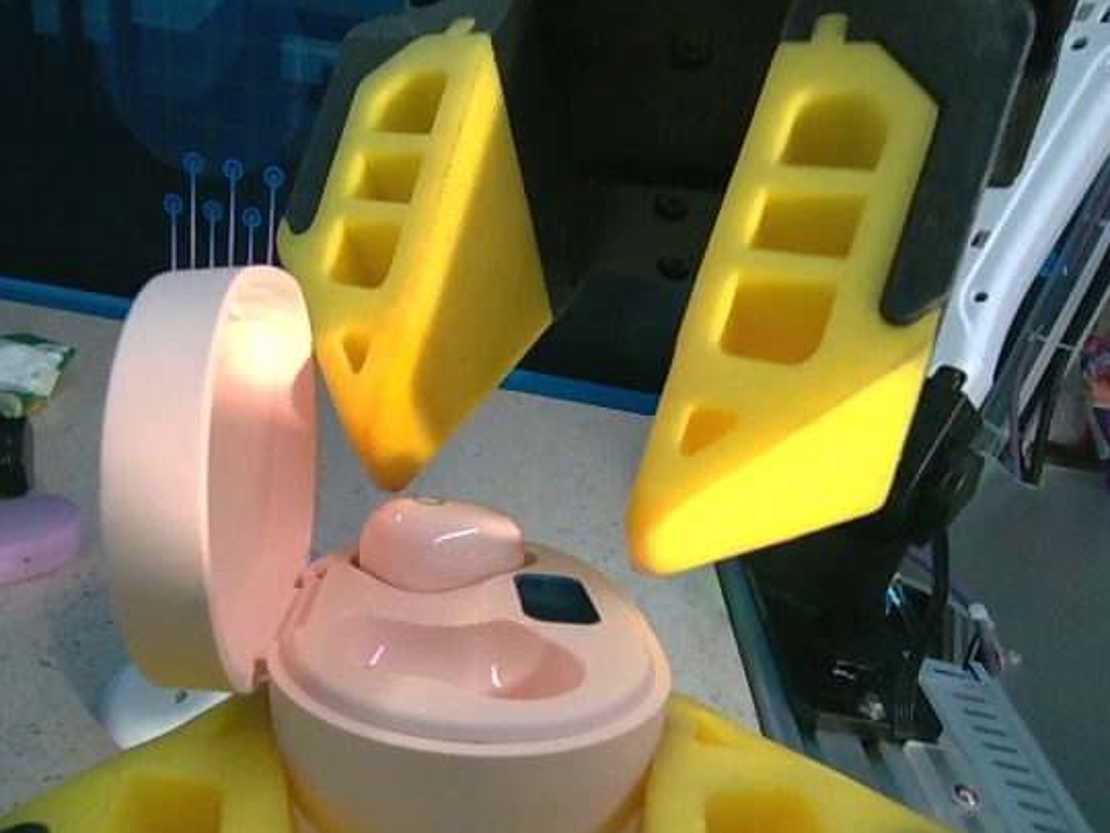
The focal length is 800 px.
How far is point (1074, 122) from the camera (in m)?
0.35
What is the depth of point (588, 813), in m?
0.07
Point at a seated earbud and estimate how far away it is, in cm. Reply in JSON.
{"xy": [424, 544], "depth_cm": 8.7}
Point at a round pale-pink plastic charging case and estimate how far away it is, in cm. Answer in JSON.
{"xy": [465, 739], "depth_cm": 6.2}
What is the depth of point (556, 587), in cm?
8.9
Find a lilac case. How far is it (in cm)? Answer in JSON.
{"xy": [27, 537], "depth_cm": 38.1}
